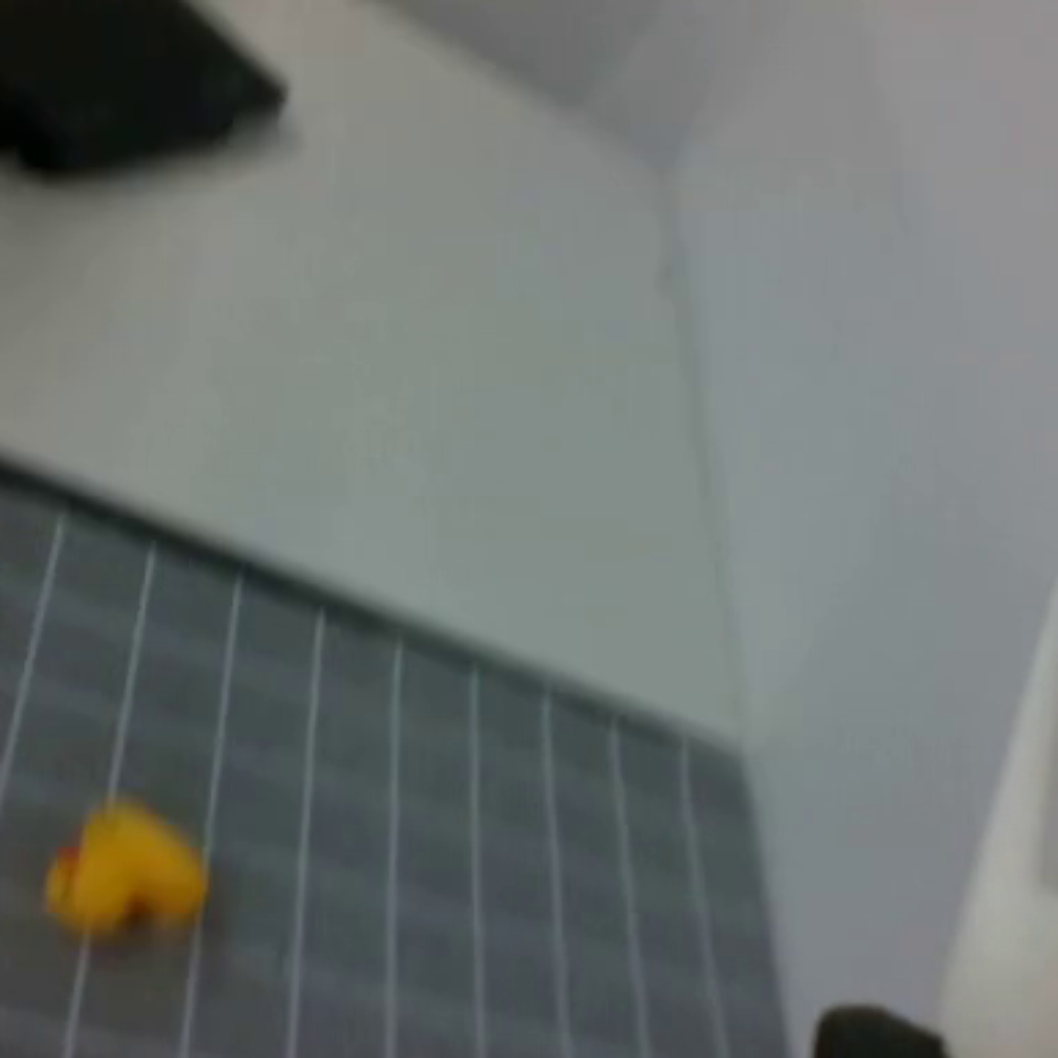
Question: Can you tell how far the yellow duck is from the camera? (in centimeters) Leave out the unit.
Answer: 57.8

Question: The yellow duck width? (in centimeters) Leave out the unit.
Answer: 4.3

